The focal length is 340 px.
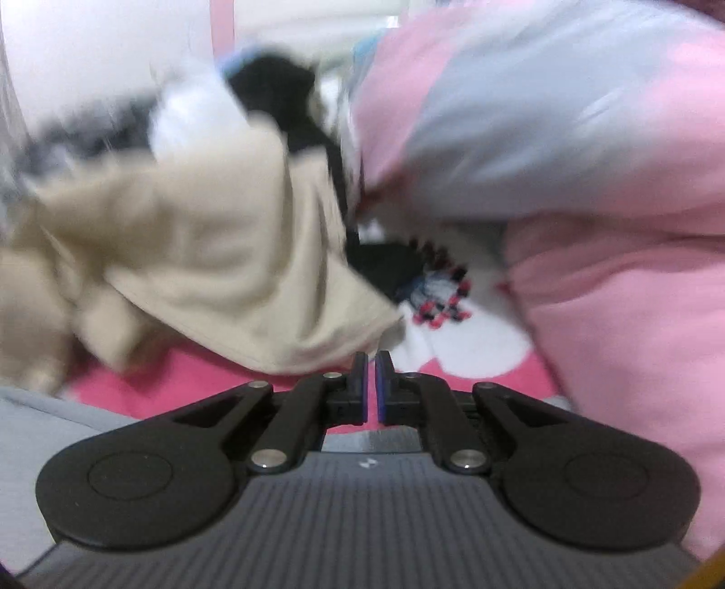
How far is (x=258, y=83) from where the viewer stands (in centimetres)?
30.6

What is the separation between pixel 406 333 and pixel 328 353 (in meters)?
0.05

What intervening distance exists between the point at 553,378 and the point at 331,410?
6.56 inches

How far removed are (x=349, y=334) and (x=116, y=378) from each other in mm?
171

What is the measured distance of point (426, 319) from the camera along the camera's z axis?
21.0cm

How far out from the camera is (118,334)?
0.572ft

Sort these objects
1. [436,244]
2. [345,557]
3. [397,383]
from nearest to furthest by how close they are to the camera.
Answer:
[345,557], [397,383], [436,244]

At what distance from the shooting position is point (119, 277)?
185 millimetres

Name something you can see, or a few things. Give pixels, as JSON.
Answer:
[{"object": "pink patterned sheet", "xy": [476, 349]}]

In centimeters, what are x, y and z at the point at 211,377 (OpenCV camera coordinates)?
(-9.5, 4.7, 18.6)

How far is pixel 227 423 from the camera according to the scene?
0.06 meters

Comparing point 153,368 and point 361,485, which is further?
point 153,368

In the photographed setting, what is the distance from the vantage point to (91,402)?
0.555 ft

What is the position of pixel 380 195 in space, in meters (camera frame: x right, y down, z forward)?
(0.011, -0.089, 0.279)

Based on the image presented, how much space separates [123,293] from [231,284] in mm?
82

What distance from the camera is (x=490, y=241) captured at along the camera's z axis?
0.26m

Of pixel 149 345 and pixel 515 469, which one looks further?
pixel 149 345

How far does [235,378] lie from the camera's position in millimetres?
185
